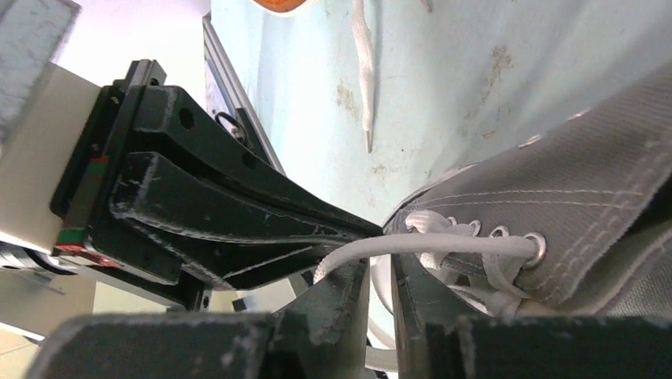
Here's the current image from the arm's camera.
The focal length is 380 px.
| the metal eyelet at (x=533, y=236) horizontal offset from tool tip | Right by 3.8 cm |
